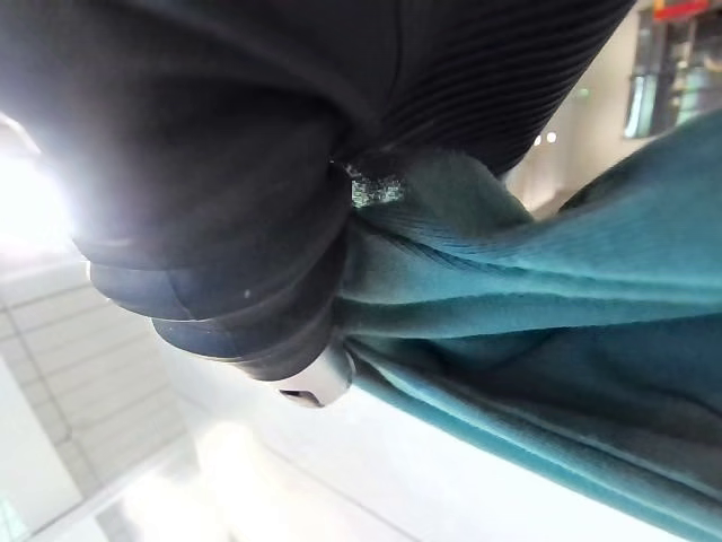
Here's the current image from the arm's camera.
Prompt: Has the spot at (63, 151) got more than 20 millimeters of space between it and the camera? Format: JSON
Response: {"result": true}

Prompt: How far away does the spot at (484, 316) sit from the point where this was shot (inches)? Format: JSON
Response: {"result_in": 2.9}

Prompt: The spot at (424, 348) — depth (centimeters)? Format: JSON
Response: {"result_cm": 9.3}

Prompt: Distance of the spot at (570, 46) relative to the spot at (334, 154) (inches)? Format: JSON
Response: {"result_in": 1.8}

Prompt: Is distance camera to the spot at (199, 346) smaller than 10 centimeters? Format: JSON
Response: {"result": true}

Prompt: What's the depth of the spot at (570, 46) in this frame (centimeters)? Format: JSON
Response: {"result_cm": 6.0}

